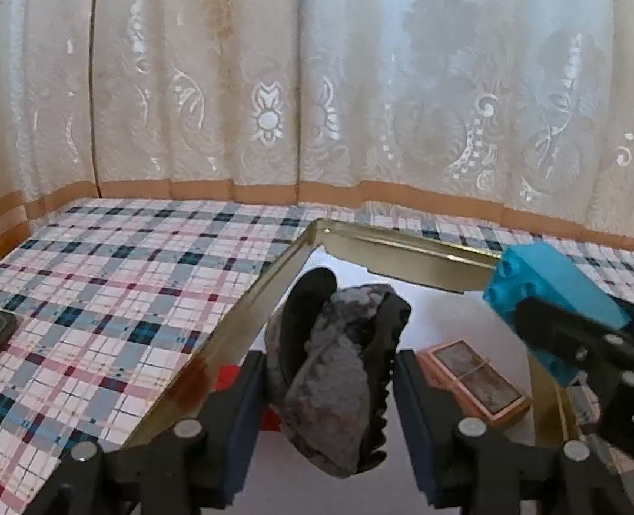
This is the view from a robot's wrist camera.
> Can you tell how far the spot at pixel (288, 403) is from the camera?
A: 163 millimeters B: 36 millimeters C: 59 millimeters D: 98 millimeters
D
> Judging from the image, how far is the spot at pixel (360, 388) from the spot at pixel (292, 478)?
A: 94 millimeters B: 44 millimeters C: 10 millimeters D: 21 millimeters
A
> How far are the spot at pixel (272, 470) and the spot at pixel (288, 403) from each other?
A: 150 millimeters B: 92 millimeters
B
> Say which is nearer to the lens: the spot at pixel (175, 229) or the spot at pixel (360, 388).
A: the spot at pixel (175, 229) B: the spot at pixel (360, 388)
B
> How far does the spot at pixel (442, 3) lie from the point of view of this shot?
A: 2157 millimeters B: 618 millimeters C: 1155 millimeters D: 331 millimeters
D
> What distance separates the spot at pixel (292, 478) from the camera?
A: 157 millimeters B: 339 millimeters
A
